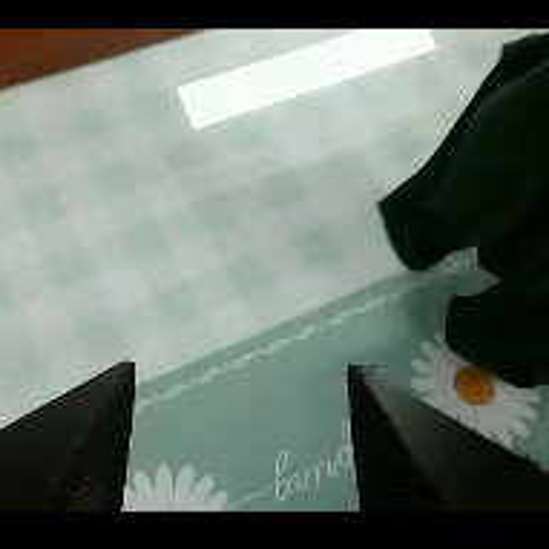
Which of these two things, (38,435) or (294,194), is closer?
(38,435)

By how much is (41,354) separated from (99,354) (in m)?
0.050

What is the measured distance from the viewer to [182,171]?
71.3cm

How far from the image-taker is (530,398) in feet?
2.145

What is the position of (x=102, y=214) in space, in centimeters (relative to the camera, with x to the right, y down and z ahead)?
(-17.1, -6.0, 67.9)

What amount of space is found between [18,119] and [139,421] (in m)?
0.346

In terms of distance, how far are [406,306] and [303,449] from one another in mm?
178

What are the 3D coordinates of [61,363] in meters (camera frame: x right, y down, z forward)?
(-0.189, 0.079, 0.607)

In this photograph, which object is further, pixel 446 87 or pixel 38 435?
pixel 446 87

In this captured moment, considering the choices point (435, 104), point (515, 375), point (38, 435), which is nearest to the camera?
point (38, 435)

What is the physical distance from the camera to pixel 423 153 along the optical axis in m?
0.767

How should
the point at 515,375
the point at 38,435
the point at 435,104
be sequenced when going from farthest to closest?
the point at 435,104, the point at 515,375, the point at 38,435

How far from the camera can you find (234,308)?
2.144 ft

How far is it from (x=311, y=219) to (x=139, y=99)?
230mm

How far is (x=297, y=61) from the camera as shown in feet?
2.613

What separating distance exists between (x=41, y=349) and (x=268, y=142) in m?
0.320

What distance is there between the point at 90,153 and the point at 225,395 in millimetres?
289

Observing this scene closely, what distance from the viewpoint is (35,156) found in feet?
2.284

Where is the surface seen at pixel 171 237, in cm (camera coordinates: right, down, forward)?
(-10.2, -3.7, 67.8)

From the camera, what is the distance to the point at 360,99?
2.581 feet

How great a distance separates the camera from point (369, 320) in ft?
2.193

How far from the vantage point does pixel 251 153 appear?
734mm
